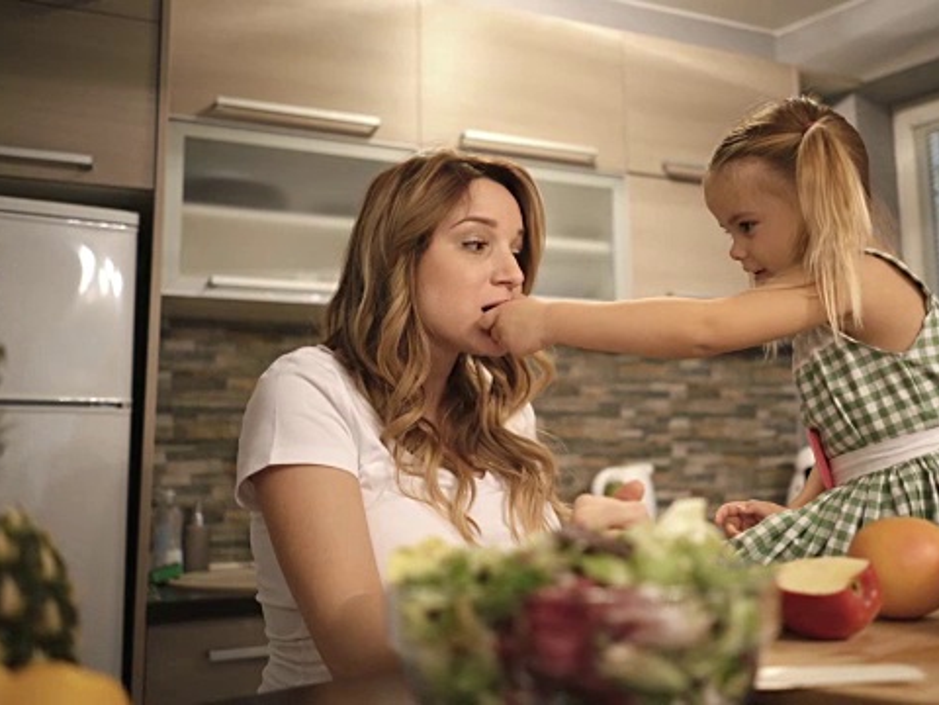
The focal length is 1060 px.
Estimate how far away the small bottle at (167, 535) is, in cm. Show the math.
Opposite edges: (167, 488), (166, 582)
Actual span ≈ 25.4 cm
Apparent span = √((167 - 166)² + (582 - 488)²) = 94 px
Distance = focal length · actual span / apparent span = 1060 · 25.4 / 94 = 286.4 cm
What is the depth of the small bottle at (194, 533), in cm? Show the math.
Opposite edges: (197, 501), (196, 571)
Actual span ≈ 19.1 cm
Apparent span = √((197 - 196)² + (571 - 501)²) = 70 px
Distance = focal length · actual span / apparent span = 1060 · 19.1 / 70 = 289.2 cm
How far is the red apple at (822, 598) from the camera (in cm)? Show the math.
Opposite edges: (780, 599), (881, 600)
Actual span ≈ 7.5 cm
Apparent span = √((881 - 780)² + (600 - 599)²) = 101 px
Distance = focal length · actual span / apparent span = 1060 · 7.5 / 101 = 78.7 cm
